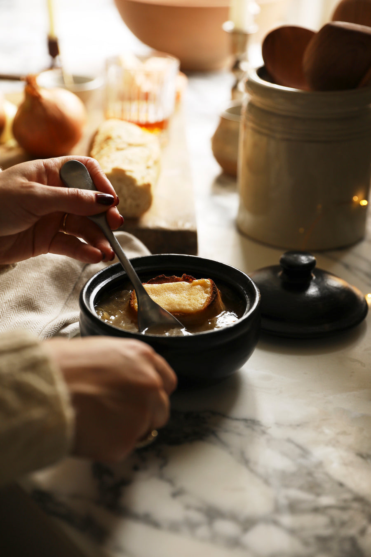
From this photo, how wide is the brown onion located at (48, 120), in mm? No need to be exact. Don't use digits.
eighty-three millimetres

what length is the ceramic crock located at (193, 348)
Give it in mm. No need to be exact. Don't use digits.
one hundred twenty-nine millimetres

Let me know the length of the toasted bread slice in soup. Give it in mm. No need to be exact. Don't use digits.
sixty-eight millimetres

